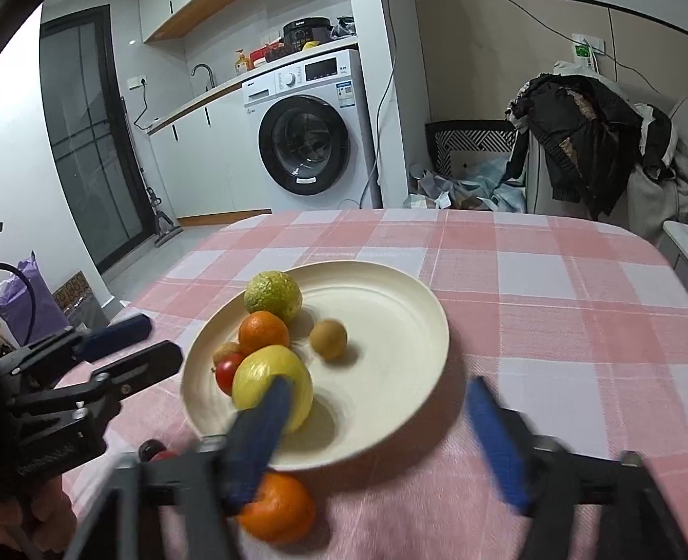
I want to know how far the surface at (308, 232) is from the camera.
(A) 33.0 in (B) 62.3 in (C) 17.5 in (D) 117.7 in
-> C
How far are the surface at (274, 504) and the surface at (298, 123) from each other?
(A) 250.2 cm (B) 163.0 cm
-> B
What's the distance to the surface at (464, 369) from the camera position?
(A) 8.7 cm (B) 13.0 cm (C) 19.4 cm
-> C
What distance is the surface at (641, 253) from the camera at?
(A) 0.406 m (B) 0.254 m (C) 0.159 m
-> B
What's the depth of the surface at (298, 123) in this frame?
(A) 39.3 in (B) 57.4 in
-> B
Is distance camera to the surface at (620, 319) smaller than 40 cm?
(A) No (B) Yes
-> B
